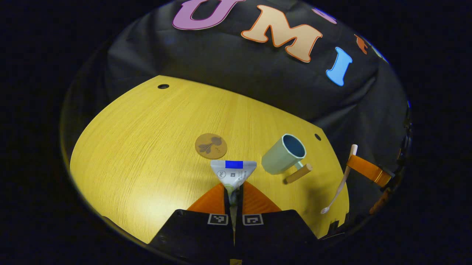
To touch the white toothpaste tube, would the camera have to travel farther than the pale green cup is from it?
no

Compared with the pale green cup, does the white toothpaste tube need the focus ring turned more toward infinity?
no

